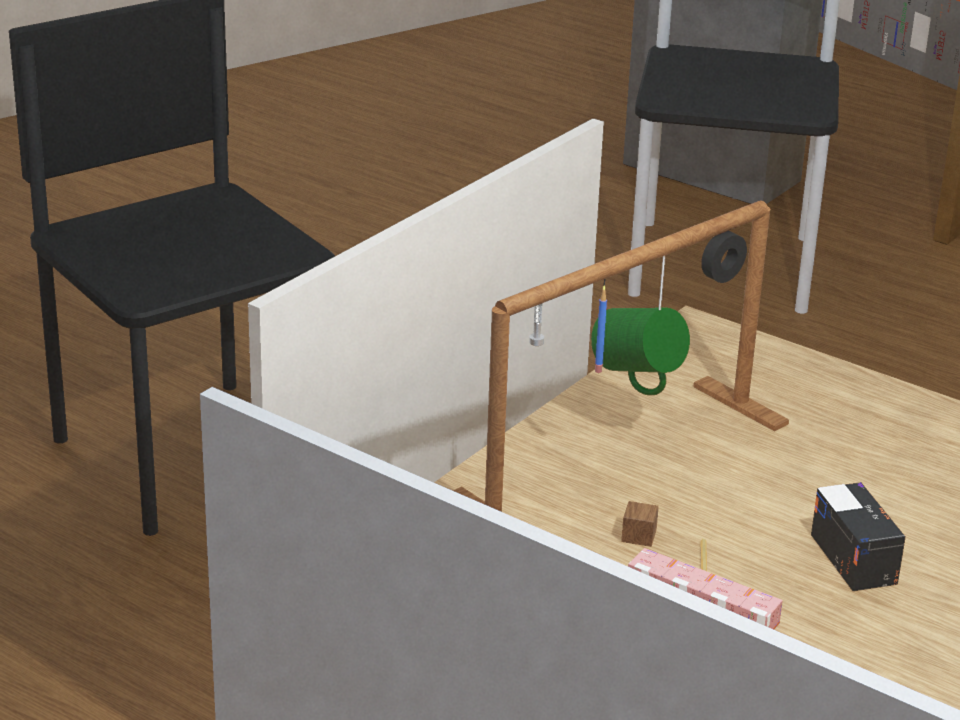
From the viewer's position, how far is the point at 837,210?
4906mm

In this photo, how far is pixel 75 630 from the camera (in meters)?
3.337

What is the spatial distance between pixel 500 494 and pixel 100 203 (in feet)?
8.289

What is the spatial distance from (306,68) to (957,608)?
357.5 centimetres

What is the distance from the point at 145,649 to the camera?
3.298 metres

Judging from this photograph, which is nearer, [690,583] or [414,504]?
[414,504]

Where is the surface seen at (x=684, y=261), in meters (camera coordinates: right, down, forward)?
(0.484, -0.233, 4.632)

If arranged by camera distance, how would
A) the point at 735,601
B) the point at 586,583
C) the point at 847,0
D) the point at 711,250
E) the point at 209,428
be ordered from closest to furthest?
1. the point at 586,583
2. the point at 209,428
3. the point at 735,601
4. the point at 711,250
5. the point at 847,0

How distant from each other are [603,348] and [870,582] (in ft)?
1.602

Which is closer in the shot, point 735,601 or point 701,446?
point 735,601

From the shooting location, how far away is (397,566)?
2111mm

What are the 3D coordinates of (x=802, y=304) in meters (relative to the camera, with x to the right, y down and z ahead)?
(0.726, -0.125, 4.409)

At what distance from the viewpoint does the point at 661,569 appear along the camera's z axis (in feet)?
7.989

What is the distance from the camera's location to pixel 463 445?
3.063 metres

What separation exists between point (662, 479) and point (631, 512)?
0.518 feet

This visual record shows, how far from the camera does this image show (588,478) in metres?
2.678

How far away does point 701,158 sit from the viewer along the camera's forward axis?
495.6 centimetres
